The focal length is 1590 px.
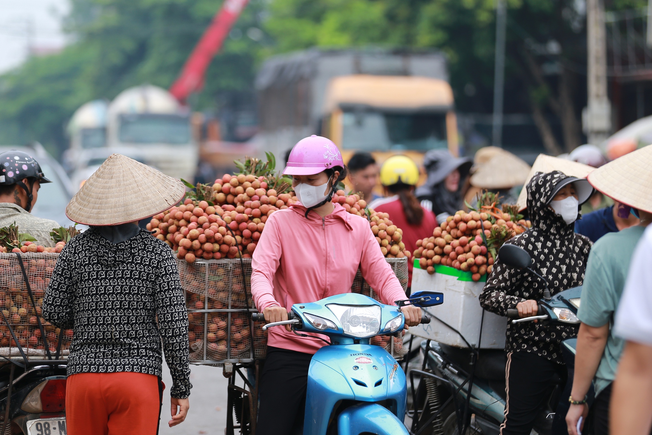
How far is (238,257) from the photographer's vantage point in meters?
7.62

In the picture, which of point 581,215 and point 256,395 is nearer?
point 256,395

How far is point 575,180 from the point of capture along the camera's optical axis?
751 cm

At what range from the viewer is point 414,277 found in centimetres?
949

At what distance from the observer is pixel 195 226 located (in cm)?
758

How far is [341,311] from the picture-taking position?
6.56m

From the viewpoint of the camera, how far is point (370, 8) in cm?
5535

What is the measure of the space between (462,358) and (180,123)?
48628 mm

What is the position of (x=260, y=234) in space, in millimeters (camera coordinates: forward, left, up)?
(7909, 327, -84)

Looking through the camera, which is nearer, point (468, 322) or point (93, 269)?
point (93, 269)

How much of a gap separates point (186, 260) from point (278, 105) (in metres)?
39.2

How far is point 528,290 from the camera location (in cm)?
771

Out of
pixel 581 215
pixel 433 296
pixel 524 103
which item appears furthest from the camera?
pixel 524 103

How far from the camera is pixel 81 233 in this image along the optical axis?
6.55 metres

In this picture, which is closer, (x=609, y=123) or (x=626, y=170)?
(x=626, y=170)

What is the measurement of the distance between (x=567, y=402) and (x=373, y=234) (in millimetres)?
1503

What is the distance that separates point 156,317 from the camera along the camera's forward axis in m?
6.45

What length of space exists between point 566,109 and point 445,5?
584 cm

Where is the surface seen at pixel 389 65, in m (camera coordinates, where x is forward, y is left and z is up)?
(36.43, -1.46, 3.48)

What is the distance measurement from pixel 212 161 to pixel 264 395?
57942 mm

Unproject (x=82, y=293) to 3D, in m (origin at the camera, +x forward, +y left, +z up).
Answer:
(6.28, 0.96, -0.30)

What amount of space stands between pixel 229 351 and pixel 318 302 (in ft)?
3.22

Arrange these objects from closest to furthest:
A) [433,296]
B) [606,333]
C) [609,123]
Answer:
[606,333] → [433,296] → [609,123]
